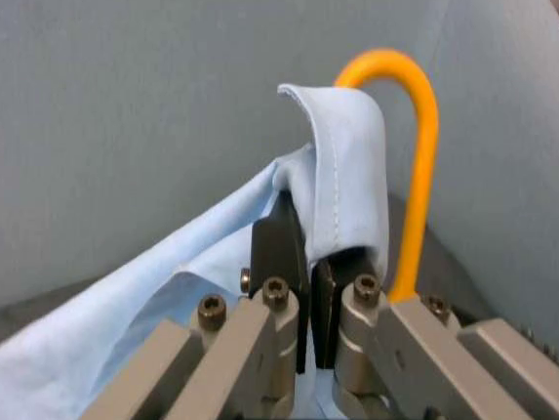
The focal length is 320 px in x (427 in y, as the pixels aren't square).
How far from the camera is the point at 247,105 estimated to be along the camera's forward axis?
47.1 centimetres

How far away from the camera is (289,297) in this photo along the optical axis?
0.317ft

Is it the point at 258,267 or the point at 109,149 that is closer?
the point at 258,267

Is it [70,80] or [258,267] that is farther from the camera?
[70,80]

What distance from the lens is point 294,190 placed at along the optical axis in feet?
0.43

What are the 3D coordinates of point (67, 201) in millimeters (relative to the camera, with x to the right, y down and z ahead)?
(-308, -9, 441)

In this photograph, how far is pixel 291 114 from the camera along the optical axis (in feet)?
1.67

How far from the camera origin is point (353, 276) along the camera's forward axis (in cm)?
10.5

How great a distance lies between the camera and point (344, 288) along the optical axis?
10.2cm

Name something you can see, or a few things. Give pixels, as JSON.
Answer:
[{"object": "blue garment", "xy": [347, 163]}]

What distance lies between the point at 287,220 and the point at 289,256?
0.02 m

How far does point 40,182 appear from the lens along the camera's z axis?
41.3 cm

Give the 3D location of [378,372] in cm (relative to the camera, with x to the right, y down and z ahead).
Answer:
(2.8, 3.5, 9.1)

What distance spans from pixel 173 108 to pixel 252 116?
11.8 centimetres

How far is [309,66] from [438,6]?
201 mm

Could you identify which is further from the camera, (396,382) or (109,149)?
(109,149)

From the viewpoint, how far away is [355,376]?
0.10m

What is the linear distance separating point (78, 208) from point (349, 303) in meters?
0.48
